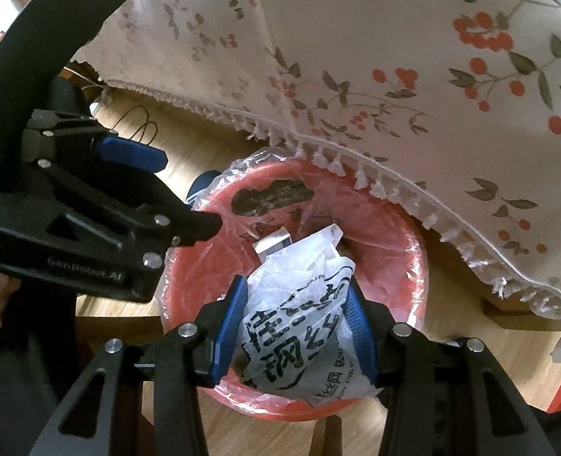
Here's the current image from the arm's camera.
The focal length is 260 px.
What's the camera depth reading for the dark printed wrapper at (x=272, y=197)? Maybe 13.9 in.
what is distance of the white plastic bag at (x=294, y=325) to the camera I'd estimate 3.6 in.
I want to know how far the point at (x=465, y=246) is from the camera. Close to 7.4 in.
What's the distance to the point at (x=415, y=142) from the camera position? It's about 6.1 in away.
